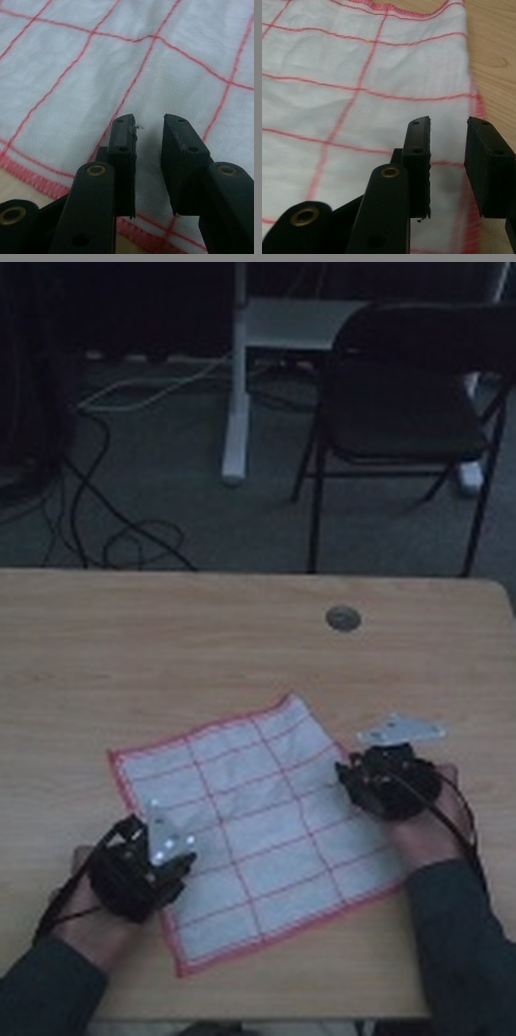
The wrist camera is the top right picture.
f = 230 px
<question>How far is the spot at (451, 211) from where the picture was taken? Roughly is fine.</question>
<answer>12 cm or so.</answer>
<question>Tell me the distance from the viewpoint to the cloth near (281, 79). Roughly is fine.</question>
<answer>The cloth near (281, 79) sits about 17 cm away.</answer>
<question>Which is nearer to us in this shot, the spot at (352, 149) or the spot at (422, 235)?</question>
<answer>the spot at (422, 235)</answer>
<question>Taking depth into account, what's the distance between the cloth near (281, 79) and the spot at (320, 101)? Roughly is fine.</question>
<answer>Just about 4 cm.</answer>
